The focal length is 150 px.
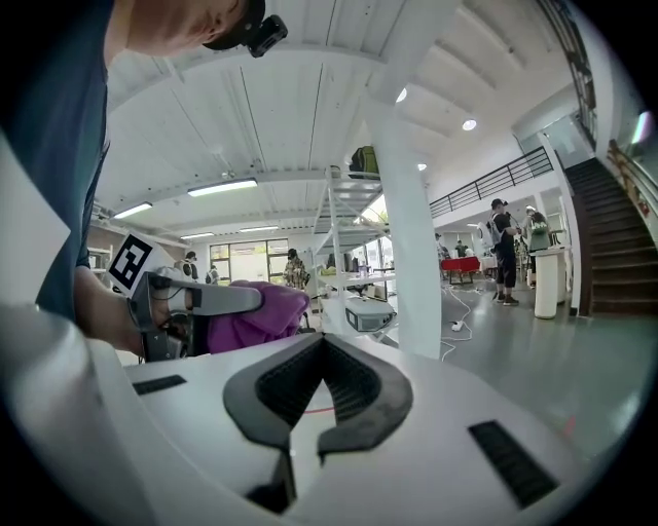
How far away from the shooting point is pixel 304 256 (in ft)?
16.686

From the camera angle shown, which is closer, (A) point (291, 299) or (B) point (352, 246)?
(A) point (291, 299)

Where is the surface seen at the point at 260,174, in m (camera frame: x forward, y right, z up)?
(2.343, -1.158, 1.446)

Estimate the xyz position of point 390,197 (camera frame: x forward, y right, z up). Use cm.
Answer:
(108.4, 46.2, 46.0)

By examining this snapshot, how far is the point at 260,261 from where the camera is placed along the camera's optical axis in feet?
15.878

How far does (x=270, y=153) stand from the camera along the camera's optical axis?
1.942 m

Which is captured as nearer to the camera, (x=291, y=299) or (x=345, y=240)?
(x=291, y=299)

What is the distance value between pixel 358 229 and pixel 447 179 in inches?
274.57

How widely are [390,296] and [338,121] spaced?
348.2cm

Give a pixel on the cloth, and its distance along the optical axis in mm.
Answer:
(252,317), 172 mm

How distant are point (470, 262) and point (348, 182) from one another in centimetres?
387.0

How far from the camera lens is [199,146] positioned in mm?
1425

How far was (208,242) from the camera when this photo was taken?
446.7 centimetres

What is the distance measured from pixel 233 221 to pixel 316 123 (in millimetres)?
3535

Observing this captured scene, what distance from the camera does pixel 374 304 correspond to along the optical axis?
1.189m

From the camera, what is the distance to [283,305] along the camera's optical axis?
0.189 m

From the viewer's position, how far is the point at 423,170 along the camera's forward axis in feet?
19.817

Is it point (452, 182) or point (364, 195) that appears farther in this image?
point (452, 182)
